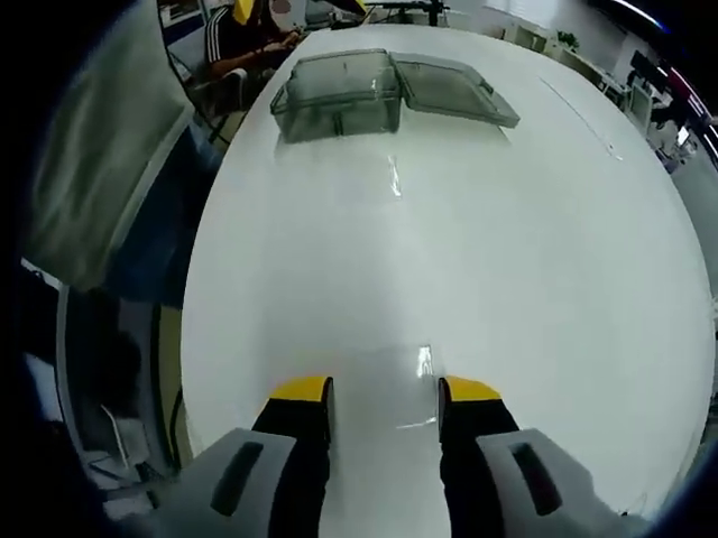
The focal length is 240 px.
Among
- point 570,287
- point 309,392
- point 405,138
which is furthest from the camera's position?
point 405,138

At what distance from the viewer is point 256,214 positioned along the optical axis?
6.60 inches

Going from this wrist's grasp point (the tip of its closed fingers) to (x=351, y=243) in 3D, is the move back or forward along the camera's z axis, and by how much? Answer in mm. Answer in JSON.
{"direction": "forward", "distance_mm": 28}

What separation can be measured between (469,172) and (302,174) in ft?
0.464

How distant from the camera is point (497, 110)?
188 mm

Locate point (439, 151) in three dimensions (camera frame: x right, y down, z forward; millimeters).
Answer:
(55, -108, 187)

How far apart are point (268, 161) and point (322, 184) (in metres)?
0.071

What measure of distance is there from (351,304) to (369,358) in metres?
0.034

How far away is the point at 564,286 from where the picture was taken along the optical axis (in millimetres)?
140

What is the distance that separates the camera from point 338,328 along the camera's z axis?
13.6 centimetres

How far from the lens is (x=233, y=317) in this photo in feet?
0.454

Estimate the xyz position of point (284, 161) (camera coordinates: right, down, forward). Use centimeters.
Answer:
(-8.6, -10.2, 18.8)

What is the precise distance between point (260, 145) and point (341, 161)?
10.3 centimetres

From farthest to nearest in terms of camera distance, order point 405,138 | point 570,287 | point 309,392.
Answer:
1. point 405,138
2. point 570,287
3. point 309,392

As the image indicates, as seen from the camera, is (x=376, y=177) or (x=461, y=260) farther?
(x=376, y=177)

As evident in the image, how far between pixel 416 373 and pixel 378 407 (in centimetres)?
2.9

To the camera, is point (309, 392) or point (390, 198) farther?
point (390, 198)

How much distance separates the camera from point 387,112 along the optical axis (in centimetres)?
17.3

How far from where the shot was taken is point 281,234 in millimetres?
160

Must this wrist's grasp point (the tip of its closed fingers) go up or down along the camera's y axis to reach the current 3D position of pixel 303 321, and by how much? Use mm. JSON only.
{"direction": "up", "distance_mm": 26}

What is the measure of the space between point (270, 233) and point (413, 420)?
15.7 cm

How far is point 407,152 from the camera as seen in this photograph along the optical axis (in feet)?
0.610

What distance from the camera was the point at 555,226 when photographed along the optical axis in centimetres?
15.8

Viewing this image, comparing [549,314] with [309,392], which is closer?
[309,392]

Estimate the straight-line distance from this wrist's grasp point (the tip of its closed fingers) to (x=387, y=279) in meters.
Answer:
0.054

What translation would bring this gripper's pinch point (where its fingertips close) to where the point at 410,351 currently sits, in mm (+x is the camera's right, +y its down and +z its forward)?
(7, -10, 2)

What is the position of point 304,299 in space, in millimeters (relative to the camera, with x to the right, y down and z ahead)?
(-46, 17, 142)
